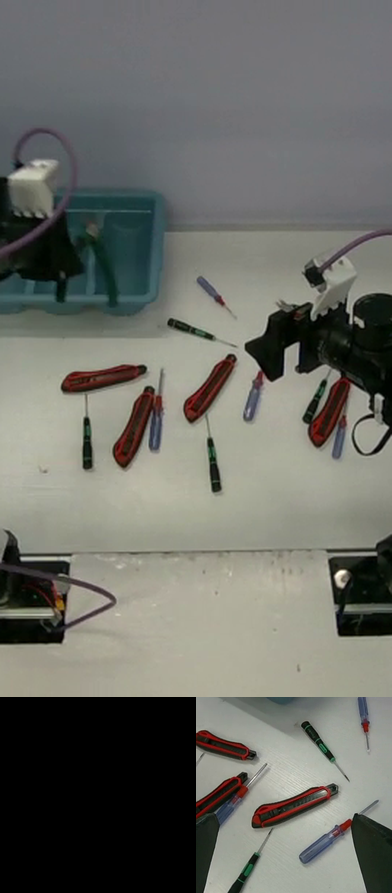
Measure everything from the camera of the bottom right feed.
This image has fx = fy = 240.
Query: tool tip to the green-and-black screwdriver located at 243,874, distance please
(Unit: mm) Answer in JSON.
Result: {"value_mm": 268}
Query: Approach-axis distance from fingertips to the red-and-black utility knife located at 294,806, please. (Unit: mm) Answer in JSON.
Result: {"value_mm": 155}
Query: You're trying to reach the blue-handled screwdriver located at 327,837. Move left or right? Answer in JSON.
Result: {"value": "right"}
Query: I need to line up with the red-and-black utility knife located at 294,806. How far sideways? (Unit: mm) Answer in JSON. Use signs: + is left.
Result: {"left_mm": -18}
